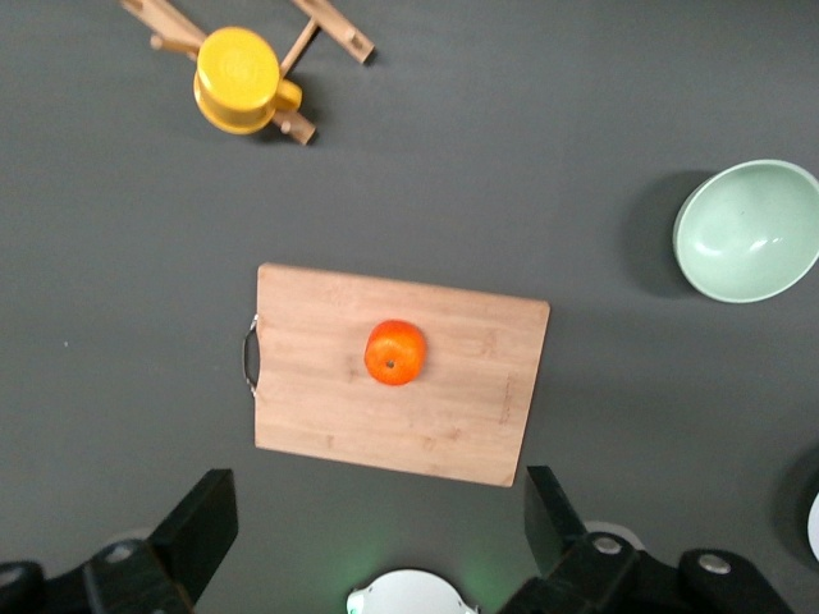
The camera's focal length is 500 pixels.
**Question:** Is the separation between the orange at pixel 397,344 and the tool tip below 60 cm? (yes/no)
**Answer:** yes

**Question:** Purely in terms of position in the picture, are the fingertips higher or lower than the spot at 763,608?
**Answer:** higher

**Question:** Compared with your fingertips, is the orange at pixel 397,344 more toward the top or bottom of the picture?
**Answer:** top

